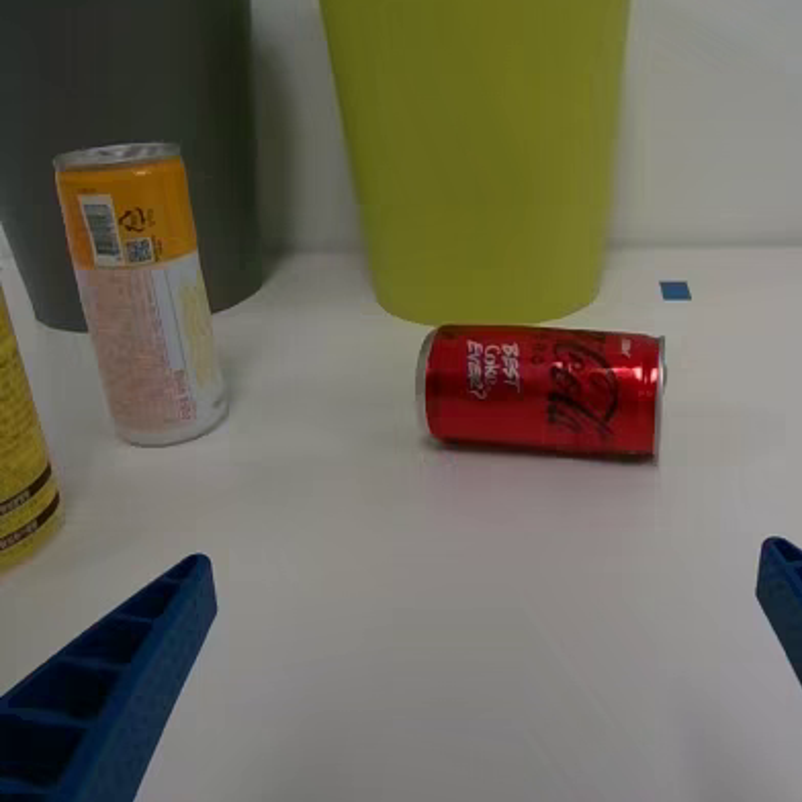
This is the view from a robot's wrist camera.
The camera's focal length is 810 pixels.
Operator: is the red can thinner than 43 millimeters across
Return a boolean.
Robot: false
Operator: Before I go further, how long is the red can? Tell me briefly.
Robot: Taking its longest dimension, the red can measures about 100 millimeters.
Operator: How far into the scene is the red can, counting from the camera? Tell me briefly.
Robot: In camera coordinates, the red can has a depth of 336 millimeters.
